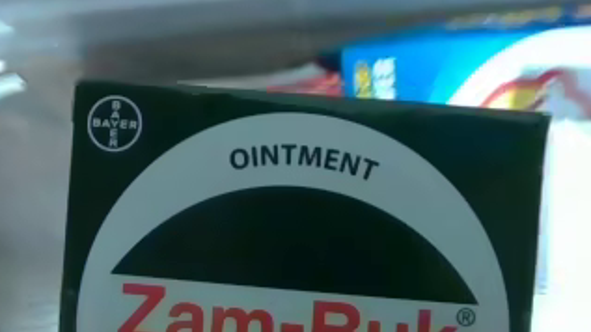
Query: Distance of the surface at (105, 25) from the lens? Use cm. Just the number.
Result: 18
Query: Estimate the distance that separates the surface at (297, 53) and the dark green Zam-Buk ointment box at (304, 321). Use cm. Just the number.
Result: 14
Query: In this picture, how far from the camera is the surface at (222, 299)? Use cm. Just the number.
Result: 8
